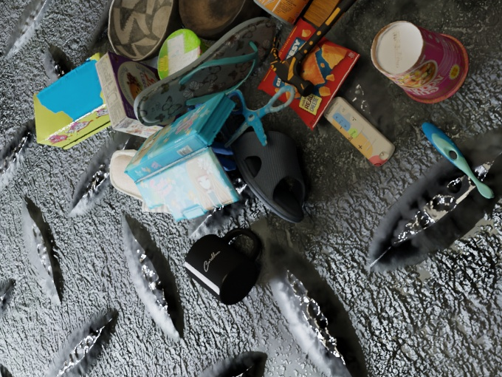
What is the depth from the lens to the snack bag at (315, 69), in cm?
103.2
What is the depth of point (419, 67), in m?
0.83
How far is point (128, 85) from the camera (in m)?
1.18
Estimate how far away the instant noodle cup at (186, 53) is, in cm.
114.3
